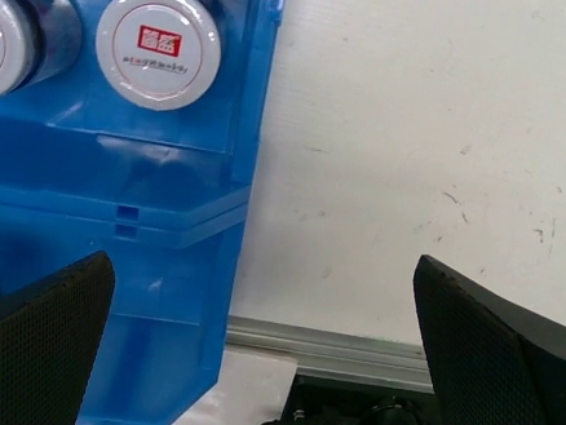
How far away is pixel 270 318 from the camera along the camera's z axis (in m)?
0.438

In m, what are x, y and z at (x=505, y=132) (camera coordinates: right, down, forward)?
(0.169, -0.061, 0.382)

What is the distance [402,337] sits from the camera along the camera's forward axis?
0.453 m

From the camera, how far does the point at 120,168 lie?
1.036 feet

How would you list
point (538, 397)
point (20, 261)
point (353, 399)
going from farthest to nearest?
point (353, 399) → point (20, 261) → point (538, 397)

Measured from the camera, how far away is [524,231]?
0.416 metres

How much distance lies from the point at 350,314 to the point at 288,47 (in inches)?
9.02

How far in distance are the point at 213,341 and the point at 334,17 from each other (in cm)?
24.7

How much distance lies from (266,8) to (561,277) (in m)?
0.338

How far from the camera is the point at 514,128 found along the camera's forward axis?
38.1cm

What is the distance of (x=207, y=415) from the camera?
0.470 m

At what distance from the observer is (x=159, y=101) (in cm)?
26.2

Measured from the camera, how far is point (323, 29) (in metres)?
0.347

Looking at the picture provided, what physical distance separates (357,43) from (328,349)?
0.859ft

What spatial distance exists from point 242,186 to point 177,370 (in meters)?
0.155

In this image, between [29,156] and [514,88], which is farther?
[514,88]

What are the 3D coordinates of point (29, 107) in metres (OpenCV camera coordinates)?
(-0.178, -0.073, 0.353)

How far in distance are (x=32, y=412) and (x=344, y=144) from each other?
30.7 centimetres

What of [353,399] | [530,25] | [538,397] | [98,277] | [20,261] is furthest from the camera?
[353,399]

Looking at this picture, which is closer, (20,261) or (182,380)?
(182,380)

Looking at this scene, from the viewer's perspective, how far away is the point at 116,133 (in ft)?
1.192

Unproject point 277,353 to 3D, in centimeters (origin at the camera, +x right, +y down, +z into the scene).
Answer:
(-0.5, 12.6, 45.3)

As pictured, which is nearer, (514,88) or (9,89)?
(9,89)
